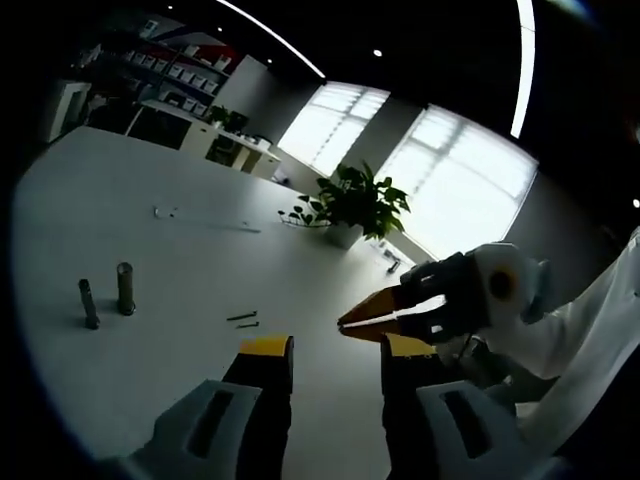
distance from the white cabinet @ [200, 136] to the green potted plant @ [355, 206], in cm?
242.9 cm
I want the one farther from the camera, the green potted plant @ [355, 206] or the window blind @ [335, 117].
the window blind
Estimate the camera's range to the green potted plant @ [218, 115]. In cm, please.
228.3 cm
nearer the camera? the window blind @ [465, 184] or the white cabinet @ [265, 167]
the window blind
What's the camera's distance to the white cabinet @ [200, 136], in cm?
199.8 cm
